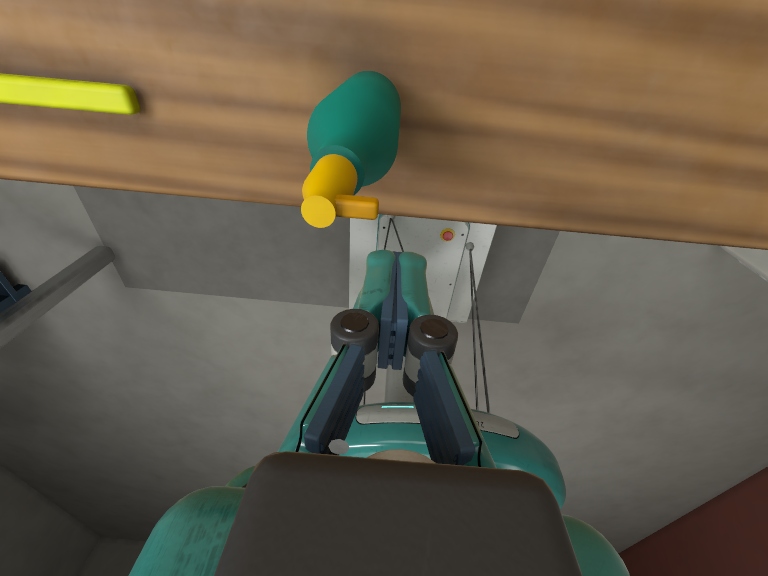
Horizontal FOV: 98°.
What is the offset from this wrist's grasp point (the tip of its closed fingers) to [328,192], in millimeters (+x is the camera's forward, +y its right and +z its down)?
(0, -27, -41)

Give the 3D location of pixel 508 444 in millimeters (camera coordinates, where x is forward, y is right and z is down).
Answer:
(532, 199, 250)

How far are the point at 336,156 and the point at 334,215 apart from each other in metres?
0.040

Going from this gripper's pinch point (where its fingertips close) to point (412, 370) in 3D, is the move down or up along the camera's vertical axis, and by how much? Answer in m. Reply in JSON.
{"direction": "down", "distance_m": 0.024}

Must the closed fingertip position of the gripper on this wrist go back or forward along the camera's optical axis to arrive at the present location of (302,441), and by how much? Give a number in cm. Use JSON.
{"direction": "back", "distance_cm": 6.0}

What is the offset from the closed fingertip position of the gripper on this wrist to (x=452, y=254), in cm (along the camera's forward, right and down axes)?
(99.5, 22.9, -11.6)

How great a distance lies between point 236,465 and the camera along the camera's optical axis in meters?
2.745

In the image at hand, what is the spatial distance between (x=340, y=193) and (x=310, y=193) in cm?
1.3

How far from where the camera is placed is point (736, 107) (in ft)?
0.972

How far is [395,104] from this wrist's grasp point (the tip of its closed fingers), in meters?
0.181

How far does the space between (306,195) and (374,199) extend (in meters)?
0.029

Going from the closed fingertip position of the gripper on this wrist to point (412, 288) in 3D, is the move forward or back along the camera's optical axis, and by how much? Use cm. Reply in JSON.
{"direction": "back", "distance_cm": 1.9}

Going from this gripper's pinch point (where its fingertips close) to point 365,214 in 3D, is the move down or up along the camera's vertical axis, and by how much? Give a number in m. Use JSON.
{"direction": "up", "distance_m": 0.033}

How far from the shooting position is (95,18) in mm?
283

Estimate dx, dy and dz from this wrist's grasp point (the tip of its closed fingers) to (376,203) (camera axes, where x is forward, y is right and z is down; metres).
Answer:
(0.001, -0.007, -0.037)

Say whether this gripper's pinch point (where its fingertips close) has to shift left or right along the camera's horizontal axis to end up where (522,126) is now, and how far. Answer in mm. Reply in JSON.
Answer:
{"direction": "right", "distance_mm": 127}

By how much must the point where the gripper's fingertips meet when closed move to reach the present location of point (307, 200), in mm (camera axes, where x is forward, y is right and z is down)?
(-4, -35, -37)

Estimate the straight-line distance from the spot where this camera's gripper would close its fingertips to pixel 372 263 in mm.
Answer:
15

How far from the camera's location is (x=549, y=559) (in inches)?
1.12

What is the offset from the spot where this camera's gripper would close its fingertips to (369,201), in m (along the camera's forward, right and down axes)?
(0.001, -0.010, -0.038)
